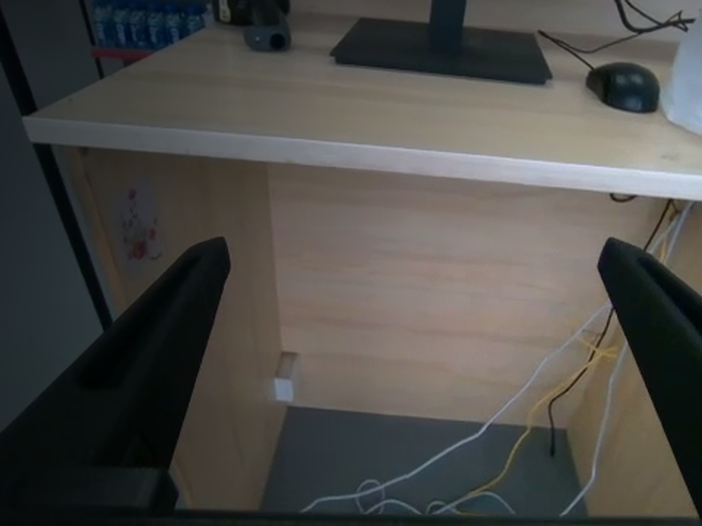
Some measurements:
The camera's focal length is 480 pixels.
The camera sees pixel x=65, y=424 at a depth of 74 millimeters.
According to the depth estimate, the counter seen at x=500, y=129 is 368 millimeters from the camera.
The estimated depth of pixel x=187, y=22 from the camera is 1556 millimeters.
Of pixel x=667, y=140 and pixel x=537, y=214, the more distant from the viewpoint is pixel x=537, y=214.
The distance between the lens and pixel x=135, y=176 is 430 millimeters.
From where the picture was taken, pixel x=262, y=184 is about 820 millimeters away.
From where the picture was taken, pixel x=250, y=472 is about 944 millimeters away.
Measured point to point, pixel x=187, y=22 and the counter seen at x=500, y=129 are 1509 millimeters apart.
